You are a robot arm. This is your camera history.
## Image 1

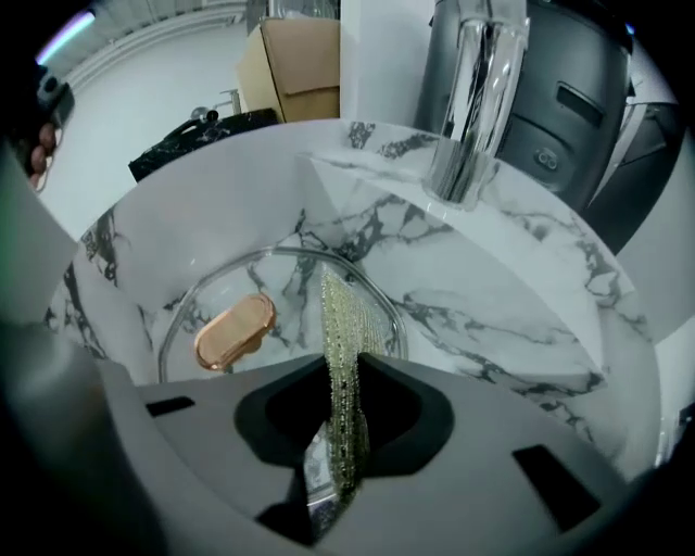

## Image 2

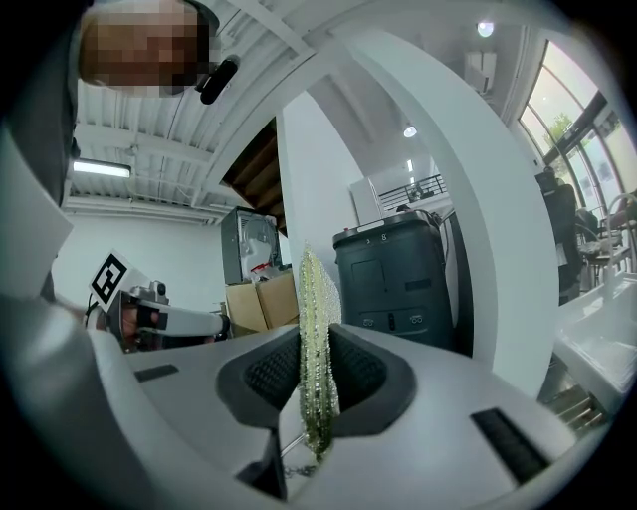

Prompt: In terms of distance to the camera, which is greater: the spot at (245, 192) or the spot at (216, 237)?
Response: the spot at (216, 237)

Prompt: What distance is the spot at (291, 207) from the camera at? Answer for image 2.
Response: 38.0 inches

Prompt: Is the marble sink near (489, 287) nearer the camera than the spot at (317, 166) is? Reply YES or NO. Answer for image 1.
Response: YES

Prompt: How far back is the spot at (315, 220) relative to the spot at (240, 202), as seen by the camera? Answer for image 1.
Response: 2.5 inches

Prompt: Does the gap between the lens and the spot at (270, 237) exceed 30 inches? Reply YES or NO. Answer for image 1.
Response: NO

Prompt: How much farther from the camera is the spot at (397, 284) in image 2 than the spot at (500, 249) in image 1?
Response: 22.7 inches

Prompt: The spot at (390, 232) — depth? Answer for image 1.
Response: 5.7 inches

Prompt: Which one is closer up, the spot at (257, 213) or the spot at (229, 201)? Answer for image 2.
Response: the spot at (257, 213)

